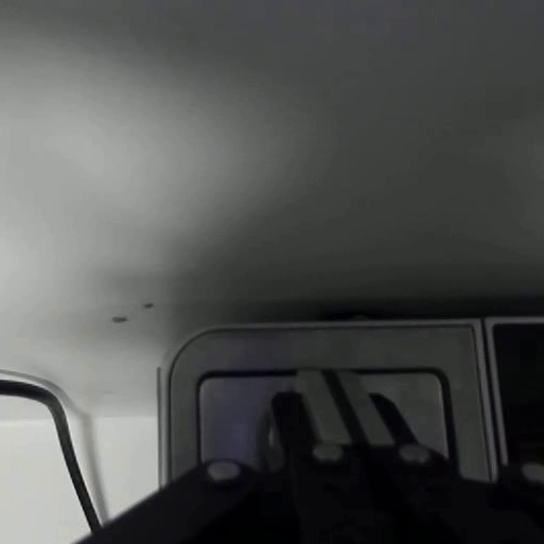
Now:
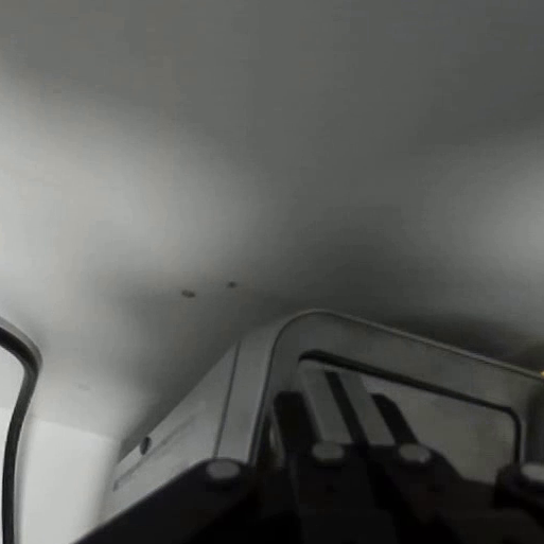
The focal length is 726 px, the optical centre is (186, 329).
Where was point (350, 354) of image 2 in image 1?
[250, 364]
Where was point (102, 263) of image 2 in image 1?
[30, 319]
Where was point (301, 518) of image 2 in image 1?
on the gripper
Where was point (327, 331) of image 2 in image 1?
[224, 346]
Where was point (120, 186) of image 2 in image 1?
out of view
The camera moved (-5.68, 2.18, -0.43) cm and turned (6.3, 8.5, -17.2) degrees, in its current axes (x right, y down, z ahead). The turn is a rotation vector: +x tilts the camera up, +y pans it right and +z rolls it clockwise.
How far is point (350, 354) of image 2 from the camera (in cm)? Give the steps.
Match in image 1: (250, 364)
Lens distortion: small
Without the rotation = (250, 364) rotated by (-6.3, -8.5, 17.2) degrees = (118, 445)
Disparity in x = 118 - 350 = -232 px
Pixels from centre = 118 - 186 = -68 px
Depth = (focal length · move right - pixels from centre · move ahead) / disparity = (726 · (-5.68) - (-68) · (-0.43)) / (-232) = (-4123.68 - 29.24) / (-232) = -4152.92 / (-232) = 17.9 cm
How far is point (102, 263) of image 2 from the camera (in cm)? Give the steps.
Match in image 1: (30, 319)
Lens distortion: small
Without the rotation = (30, 319) rotated by (-6.3, -8.5, 17.2) degrees = (-88, 335)
Disparity in x = -88 - 102 = -190 px
Pixels from centre = -88 - 186 = -274 px
Depth = (focal length · move right - pixels from centre · move ahead) / disparity = (726 · (-5.68) - (-274) · (-0.43)) / (-190) = (-4123.68 - 117.82) / (-190) = -4241.5 / (-190) = 22.3 cm
